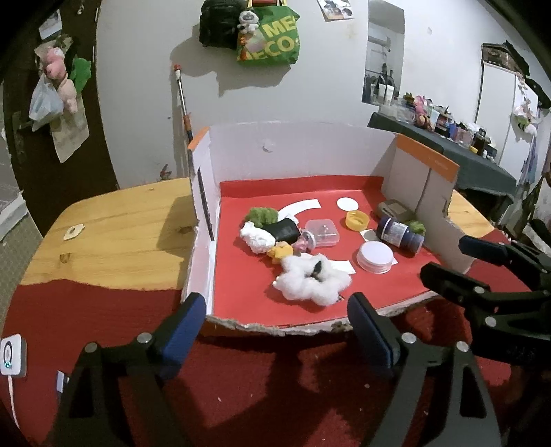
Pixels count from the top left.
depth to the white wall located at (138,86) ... 33.1 inches.
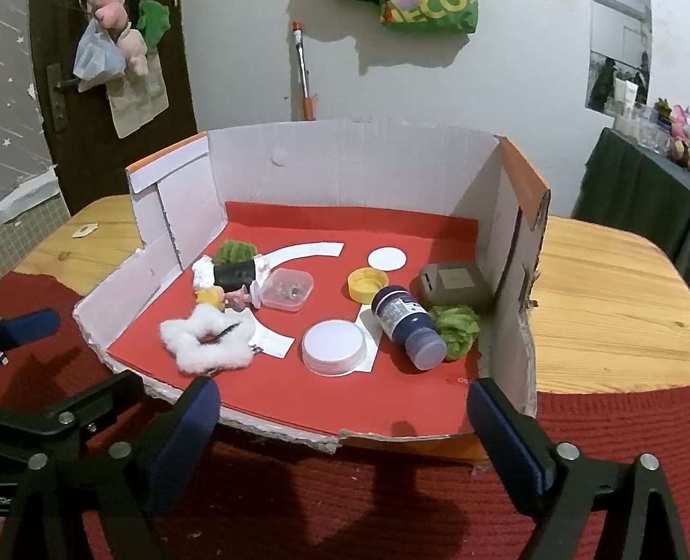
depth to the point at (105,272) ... 12.1 inches.
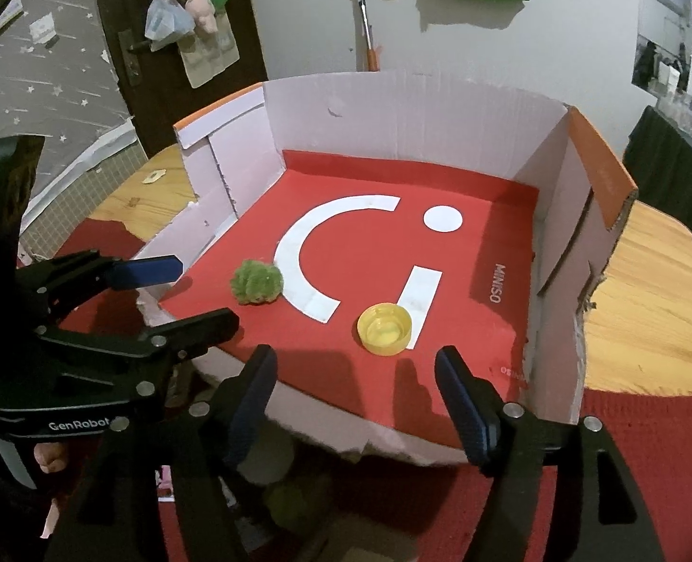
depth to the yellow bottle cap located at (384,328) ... 6.4 inches.
